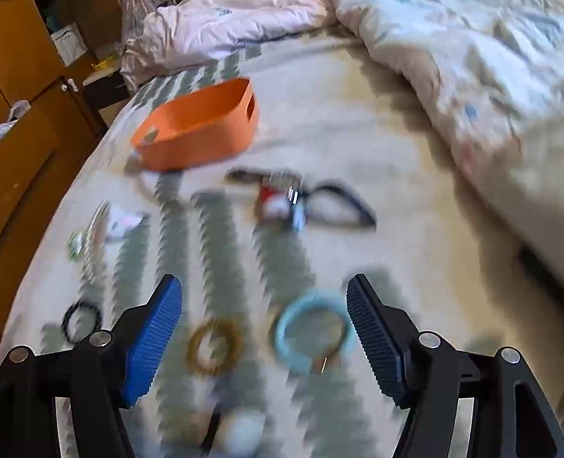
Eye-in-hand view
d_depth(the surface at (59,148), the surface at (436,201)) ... 73.1 centimeters
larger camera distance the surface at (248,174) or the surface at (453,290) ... the surface at (248,174)
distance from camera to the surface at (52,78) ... 104.5 centimeters
